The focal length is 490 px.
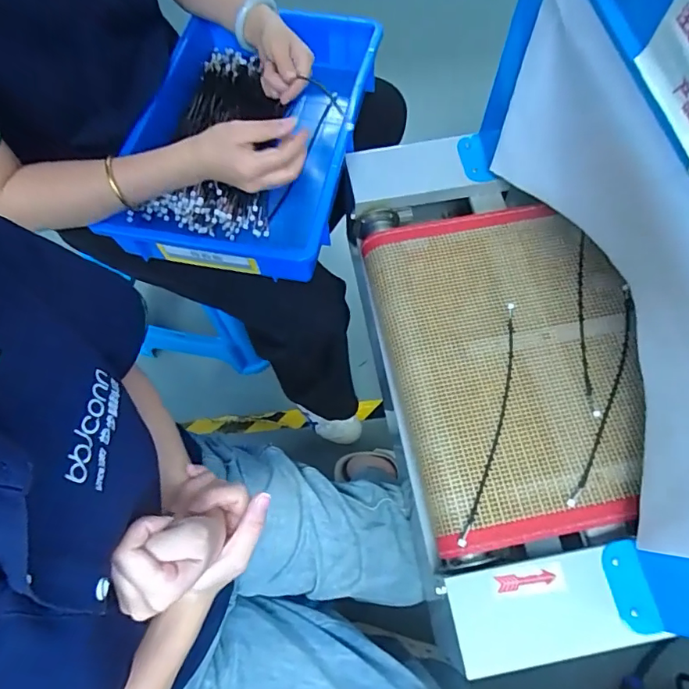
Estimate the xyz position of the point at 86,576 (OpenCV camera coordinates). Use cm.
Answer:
(-13.8, 12.4, 26.5)

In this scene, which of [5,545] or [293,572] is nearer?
[5,545]

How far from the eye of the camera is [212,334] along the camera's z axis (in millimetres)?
1091

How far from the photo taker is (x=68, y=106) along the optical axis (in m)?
0.587

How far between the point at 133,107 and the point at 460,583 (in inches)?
26.59

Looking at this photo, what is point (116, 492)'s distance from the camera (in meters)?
0.310

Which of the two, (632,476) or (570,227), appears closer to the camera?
(632,476)

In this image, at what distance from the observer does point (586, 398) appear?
0.553 metres

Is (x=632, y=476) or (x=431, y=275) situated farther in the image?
(x=431, y=275)

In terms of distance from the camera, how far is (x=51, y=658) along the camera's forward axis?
0.243 metres

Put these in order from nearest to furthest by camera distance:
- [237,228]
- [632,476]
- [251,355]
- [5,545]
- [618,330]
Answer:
[5,545]
[632,476]
[618,330]
[237,228]
[251,355]

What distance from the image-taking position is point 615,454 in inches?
20.86

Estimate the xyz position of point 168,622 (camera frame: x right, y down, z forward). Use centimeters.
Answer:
(-13.7, 21.6, 38.6)

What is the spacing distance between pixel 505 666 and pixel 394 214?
0.521m

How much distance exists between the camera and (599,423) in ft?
1.779

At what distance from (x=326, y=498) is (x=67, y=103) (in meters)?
0.573

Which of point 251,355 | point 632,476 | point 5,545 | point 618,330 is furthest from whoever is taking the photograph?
point 251,355

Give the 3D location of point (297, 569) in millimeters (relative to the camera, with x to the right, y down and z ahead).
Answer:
(-57, 271, 595)

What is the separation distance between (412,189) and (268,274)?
22.1cm

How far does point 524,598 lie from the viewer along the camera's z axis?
465 millimetres

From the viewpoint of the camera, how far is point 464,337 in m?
0.594

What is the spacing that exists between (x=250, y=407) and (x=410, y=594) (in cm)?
62.6

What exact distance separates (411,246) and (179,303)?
0.609 meters
